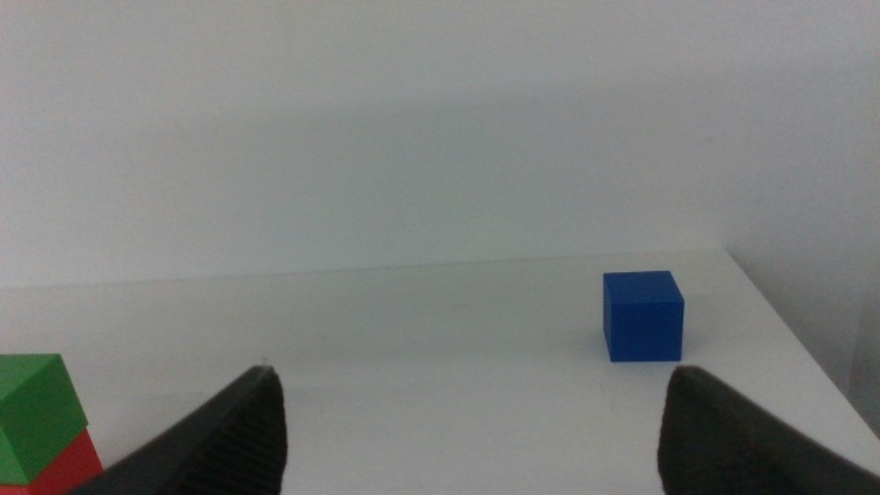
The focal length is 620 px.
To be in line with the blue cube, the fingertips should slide 0.136 meters to the right.
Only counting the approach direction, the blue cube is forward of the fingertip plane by 0.302 meters.
